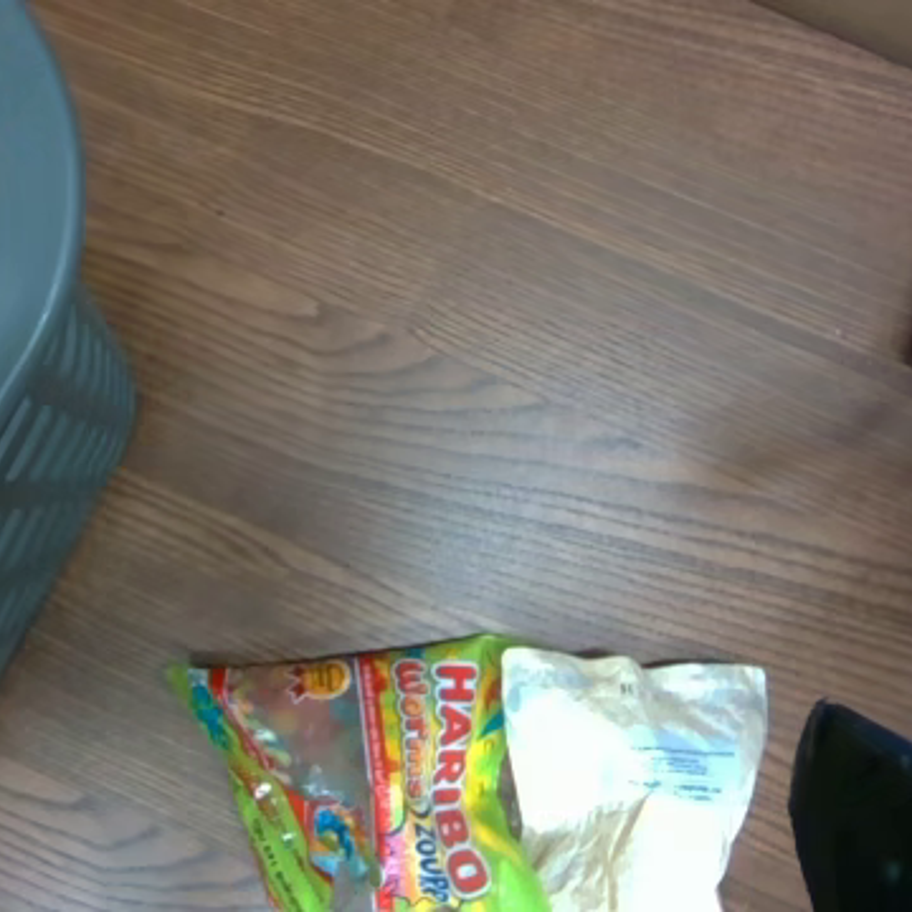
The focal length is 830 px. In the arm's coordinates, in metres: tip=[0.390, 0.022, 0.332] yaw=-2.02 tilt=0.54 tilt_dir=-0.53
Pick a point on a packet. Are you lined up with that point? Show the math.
Packet: pixel (358, 738)
Where the gripper would land: (324, 574)
Gap right in the picture ≈ 0.016 m
Gap up in the picture ≈ -0.074 m
Picture right, in the arm's axes = (cos(yaw), sin(yaw)) = (cos(-2.02), sin(-2.02)) = (-0.434, -0.901)
Picture up, in the arm's axes = (-sin(yaw), cos(yaw)) = (0.901, -0.434)
Move = gap right × picture right + gap up × picture up = 0.016 × (-0.434, -0.901) + (-0.074) × (0.901, -0.434) = (-0.074, 0.018) m
New position = tip + move = (0.390, 0.022) + (-0.074, 0.018) = (0.316, 0.040) m
Distance to move = √((-0.074)² + 0.018²) = 0.076 m
Lined up (within 0.02 m)? 0.076 ≥ 0.02, so no
